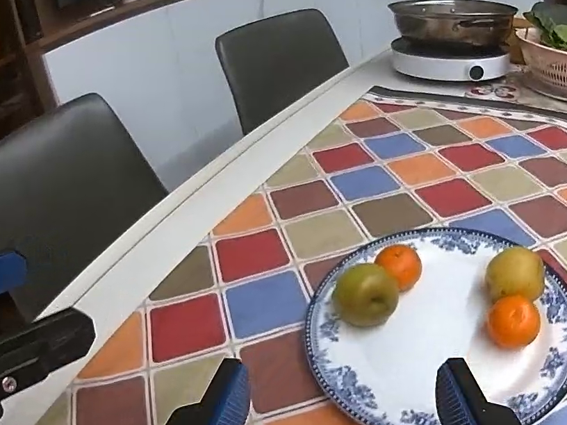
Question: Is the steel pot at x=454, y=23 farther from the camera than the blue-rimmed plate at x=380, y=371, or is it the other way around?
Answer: the steel pot

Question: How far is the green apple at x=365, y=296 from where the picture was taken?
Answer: ~30.9 cm

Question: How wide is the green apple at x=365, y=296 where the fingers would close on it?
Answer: ~4.9 cm

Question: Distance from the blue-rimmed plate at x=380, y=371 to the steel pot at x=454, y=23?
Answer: ~63.5 cm

